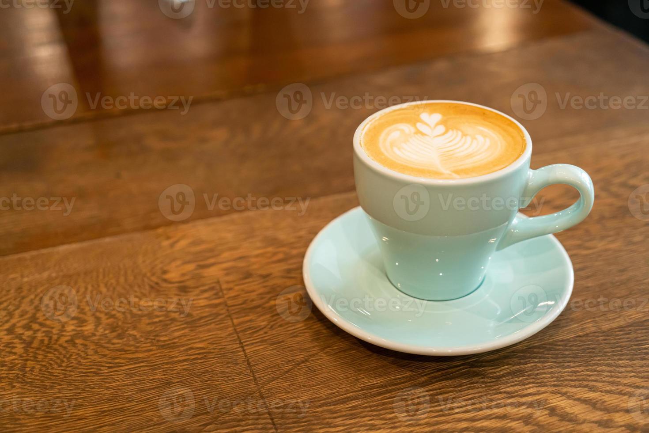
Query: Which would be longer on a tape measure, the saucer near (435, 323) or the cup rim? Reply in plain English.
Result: I think the saucer.
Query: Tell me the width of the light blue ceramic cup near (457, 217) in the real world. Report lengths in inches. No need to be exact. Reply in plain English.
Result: Just about 4 in.
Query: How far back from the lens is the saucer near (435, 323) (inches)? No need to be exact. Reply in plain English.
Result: About 19 in.
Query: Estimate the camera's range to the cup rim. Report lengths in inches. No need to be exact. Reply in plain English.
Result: Approximately 18 in.
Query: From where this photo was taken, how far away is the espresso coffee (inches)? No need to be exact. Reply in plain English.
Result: About 20 in.
